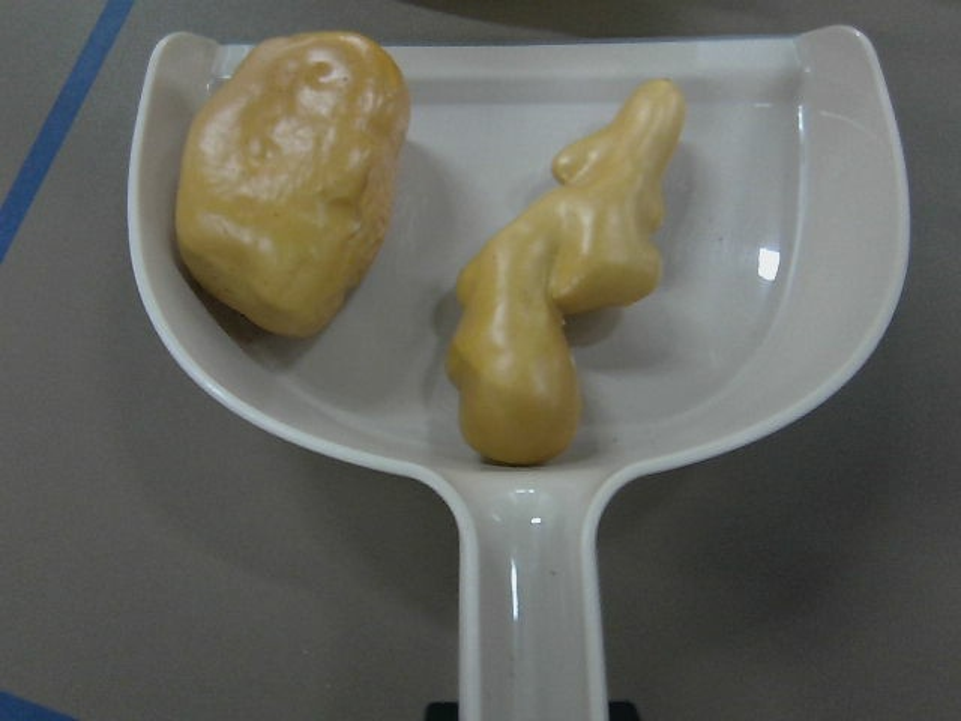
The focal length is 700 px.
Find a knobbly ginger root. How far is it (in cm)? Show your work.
Position in the image: (575, 254)
Endpoints: (469, 443), (666, 82)
Span in the image = sqrt((666 - 469)^2 + (443 - 82)^2) = 411 px
True span: about 12.7 cm
Depth = focal length * true span / span in the image = 700 * 12.7 / 411 = 21.6 cm
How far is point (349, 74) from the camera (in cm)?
19.6
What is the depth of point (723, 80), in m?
0.252
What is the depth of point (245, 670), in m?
0.213
